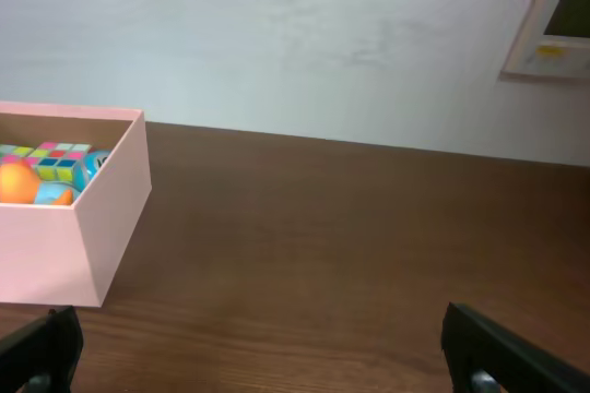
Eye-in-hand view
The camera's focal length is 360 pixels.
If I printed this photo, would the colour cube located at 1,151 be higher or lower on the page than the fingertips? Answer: In the photo, the colour cube located at 1,151 appears higher than the fingertips.
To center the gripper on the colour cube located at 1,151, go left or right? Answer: Left!
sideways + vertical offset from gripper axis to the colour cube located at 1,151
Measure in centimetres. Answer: You'd move 28 cm to the left and 4 cm down.
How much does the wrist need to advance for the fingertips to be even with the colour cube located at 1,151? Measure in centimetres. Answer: The colour cube located at 1,151 is 29 cm ahead.
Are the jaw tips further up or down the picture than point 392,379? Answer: In the picture, the jaw tips appear further up.
